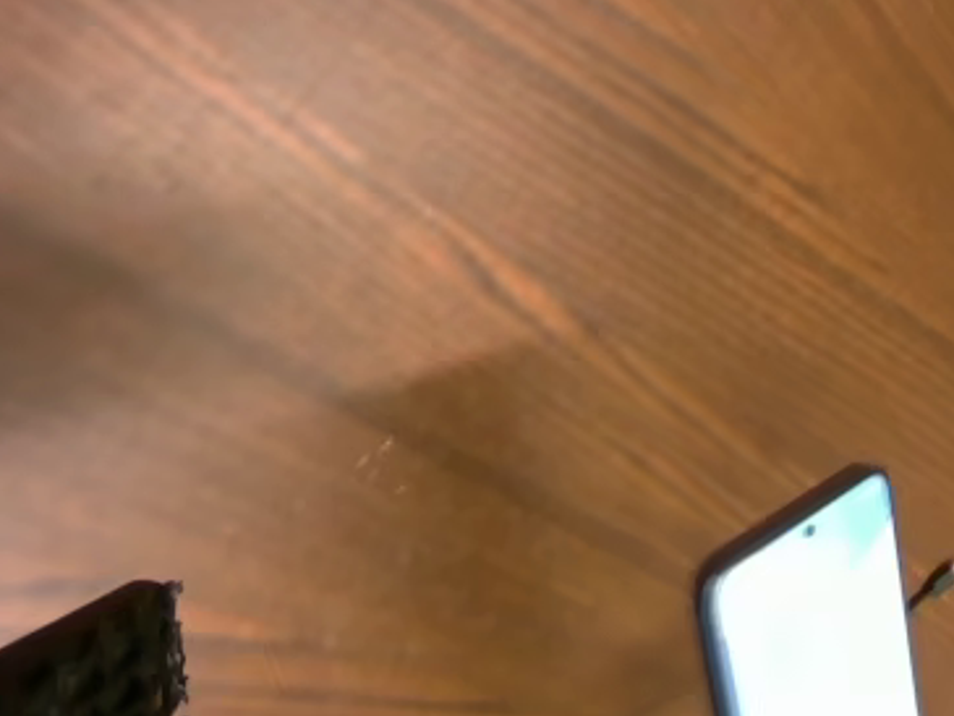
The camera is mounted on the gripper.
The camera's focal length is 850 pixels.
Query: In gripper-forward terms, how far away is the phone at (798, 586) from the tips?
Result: approx. 9.2 centimetres
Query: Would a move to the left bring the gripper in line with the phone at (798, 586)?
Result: nope
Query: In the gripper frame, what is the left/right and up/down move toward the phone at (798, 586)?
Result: 5.0 centimetres to the right, 7.9 centimetres down
